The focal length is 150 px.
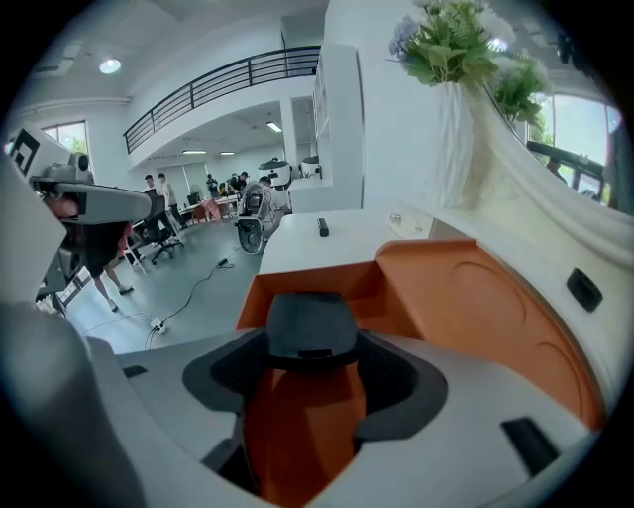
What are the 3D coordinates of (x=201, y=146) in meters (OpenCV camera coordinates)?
(-3.267, -3.217, 3.159)

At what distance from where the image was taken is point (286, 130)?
235.3cm

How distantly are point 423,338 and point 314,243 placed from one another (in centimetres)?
26.5

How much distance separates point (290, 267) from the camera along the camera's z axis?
0.835 feet

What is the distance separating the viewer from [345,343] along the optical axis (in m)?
0.103

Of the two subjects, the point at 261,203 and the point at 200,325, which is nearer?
the point at 200,325

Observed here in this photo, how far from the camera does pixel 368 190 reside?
1017 mm

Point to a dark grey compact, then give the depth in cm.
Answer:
[310, 316], 11.9 cm

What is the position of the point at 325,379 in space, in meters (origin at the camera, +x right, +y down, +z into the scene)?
(0.010, 0.103, 0.105)

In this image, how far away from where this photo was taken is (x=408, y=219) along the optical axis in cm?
26.9

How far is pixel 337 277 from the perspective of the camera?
0.147 metres

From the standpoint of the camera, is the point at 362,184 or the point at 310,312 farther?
the point at 362,184

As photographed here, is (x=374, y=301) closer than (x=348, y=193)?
Yes

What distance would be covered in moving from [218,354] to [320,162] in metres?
1.935

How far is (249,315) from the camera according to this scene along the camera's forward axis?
0.124 meters

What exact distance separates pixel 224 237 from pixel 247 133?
3111 mm

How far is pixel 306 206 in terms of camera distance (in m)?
1.195

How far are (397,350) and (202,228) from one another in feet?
13.622
